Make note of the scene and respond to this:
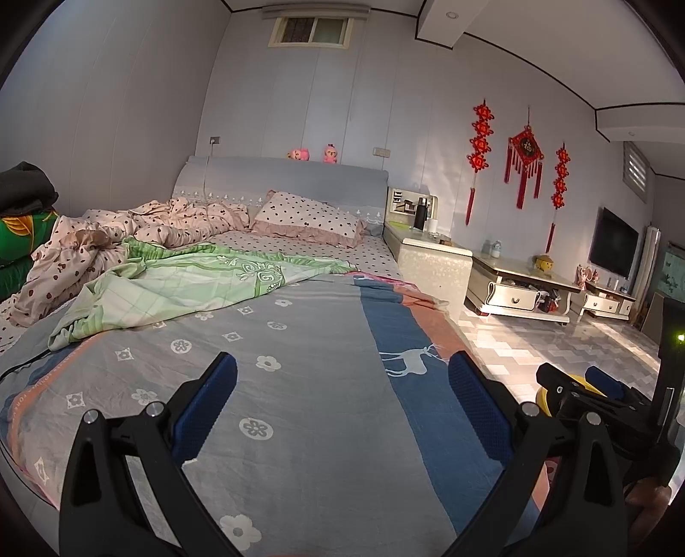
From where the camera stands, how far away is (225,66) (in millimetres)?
1947

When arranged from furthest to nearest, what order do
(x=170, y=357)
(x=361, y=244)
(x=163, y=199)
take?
(x=163, y=199) → (x=361, y=244) → (x=170, y=357)

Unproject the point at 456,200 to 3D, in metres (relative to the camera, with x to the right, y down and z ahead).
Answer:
(1.128, -0.777, 2.394)

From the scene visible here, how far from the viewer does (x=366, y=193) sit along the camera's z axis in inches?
83.65

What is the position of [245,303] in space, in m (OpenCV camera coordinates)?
(-0.266, 0.069, 0.674)

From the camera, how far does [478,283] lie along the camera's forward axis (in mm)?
2168

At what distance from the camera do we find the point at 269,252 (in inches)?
54.47

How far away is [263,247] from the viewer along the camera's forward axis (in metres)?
1.430

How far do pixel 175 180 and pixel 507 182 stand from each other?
3413 mm

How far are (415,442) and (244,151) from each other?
2.715 m

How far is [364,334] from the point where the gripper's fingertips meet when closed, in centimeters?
48.1

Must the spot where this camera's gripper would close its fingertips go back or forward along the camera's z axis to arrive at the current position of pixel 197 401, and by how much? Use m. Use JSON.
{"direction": "back", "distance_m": 0.058}

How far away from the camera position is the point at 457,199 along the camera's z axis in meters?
2.391

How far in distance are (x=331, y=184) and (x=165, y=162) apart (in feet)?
5.142

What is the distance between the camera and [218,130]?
2.201 m

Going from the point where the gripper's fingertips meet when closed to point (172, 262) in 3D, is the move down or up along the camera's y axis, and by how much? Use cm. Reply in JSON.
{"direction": "up", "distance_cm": 8.8}

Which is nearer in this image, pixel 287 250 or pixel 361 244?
pixel 287 250

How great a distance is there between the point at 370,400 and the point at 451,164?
8.273ft

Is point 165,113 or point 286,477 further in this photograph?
point 165,113

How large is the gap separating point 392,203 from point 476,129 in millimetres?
1284

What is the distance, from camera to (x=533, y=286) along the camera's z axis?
80.26 inches

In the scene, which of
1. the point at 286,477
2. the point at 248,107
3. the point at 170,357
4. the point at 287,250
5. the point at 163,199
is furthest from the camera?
the point at 248,107

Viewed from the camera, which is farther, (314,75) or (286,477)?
(314,75)

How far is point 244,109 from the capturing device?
7.021ft

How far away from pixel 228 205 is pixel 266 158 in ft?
2.117

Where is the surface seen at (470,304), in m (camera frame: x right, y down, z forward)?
(1.200, 0.247, 2.287)

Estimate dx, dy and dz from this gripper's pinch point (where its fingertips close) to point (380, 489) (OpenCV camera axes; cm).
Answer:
(4.3, 21.4, 10.3)
